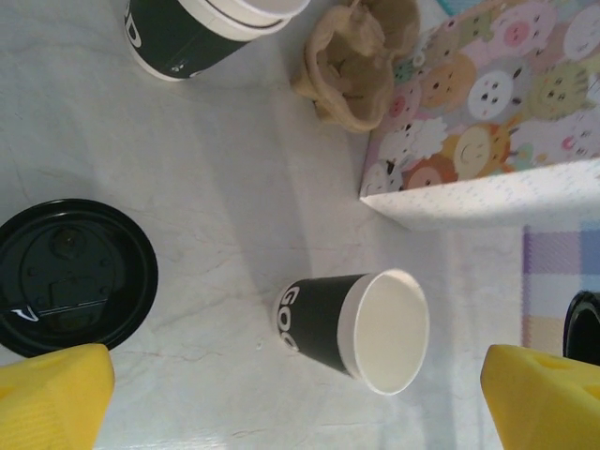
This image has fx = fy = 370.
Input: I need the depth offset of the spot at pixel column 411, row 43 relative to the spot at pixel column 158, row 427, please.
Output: 0.15 m.
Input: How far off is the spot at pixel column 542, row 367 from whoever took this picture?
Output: 0.08 m.
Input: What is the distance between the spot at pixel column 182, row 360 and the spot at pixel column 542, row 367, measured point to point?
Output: 0.25 m.
